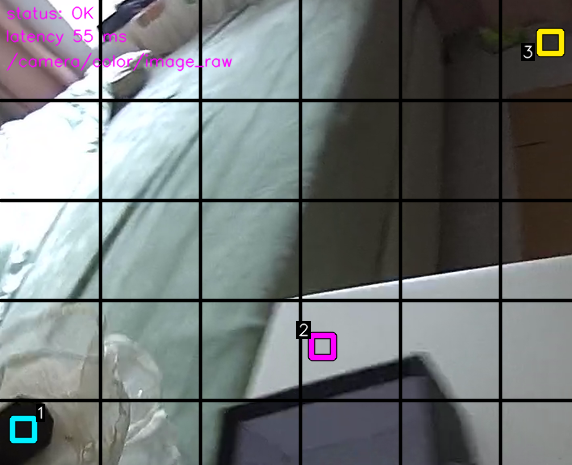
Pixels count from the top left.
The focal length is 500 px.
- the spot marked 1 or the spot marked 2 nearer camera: the spot marked 1
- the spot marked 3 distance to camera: 1.24 metres
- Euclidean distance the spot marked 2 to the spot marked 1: 0.20 metres
